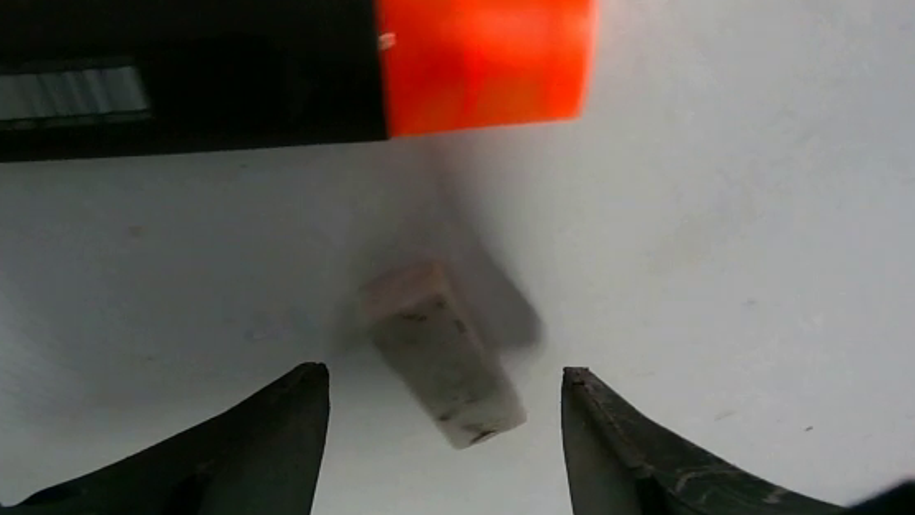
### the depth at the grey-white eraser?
13.8 centimeters

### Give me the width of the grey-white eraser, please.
2.0 centimeters

